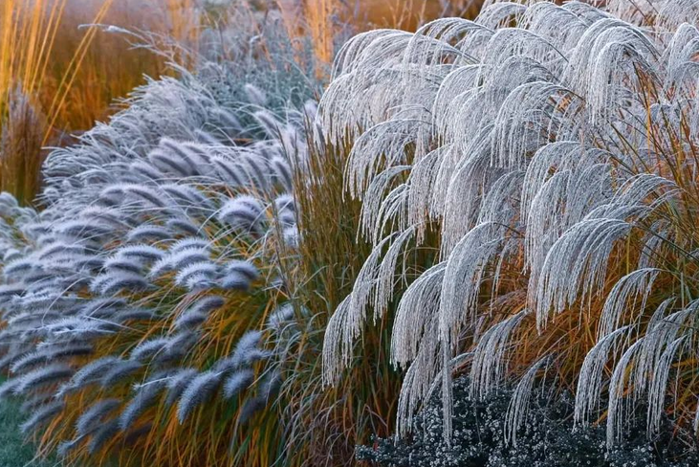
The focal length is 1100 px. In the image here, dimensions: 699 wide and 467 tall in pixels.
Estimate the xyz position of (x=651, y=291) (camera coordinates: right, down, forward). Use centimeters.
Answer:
(78, 15, 281)

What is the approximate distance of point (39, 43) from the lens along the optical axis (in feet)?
24.1

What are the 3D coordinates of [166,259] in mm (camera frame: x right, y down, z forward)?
(-628, 89, 3849)

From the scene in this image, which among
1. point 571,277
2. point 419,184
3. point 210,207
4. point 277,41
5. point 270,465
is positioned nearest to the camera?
point 571,277

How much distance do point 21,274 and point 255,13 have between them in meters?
4.31

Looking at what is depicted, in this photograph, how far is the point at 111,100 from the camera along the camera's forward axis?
7.12 metres

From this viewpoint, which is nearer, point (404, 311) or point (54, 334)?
point (404, 311)

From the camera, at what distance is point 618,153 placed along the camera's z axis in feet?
9.89

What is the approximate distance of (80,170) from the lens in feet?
18.2

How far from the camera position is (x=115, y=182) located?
4989 millimetres

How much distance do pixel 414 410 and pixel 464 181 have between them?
2.83ft

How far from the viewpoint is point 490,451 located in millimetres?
3043

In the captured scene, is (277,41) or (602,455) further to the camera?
(277,41)

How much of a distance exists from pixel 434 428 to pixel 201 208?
5.58 ft

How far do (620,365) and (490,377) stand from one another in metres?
0.69

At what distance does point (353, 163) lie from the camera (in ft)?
10.4

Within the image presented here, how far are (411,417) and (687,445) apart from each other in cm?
69

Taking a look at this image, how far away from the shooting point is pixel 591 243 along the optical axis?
95.3 inches

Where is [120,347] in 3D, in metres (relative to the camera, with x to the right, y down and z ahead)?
(-0.83, 0.42, 4.09)

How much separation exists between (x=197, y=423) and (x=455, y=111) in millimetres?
1536

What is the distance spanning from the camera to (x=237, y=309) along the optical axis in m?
3.87

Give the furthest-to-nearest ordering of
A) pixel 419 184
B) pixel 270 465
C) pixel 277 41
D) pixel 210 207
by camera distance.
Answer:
pixel 277 41 > pixel 210 207 > pixel 270 465 > pixel 419 184

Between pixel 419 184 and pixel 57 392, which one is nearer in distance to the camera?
pixel 419 184
